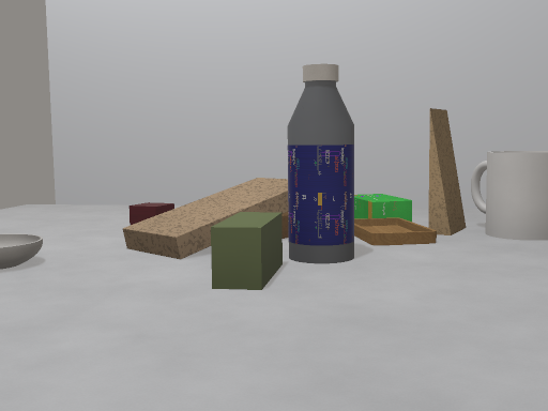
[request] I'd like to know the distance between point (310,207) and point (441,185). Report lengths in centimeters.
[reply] roughly 20.2 cm
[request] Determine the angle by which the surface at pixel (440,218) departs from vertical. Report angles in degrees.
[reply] roughly 0 degrees
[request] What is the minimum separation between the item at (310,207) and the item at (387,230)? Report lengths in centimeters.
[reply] roughly 5.0 cm
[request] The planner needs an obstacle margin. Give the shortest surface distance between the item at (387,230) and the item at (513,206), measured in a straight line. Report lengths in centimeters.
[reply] roughly 6.9 cm
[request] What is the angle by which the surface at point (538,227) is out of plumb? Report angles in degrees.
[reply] roughly 0 degrees
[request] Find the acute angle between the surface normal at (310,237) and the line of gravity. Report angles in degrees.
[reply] roughly 90 degrees
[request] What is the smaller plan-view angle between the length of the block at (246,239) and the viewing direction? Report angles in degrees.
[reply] roughly 10 degrees
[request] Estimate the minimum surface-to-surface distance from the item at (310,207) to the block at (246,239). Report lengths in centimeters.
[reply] roughly 1.7 cm
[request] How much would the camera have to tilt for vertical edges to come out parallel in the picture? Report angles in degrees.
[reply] roughly 6 degrees
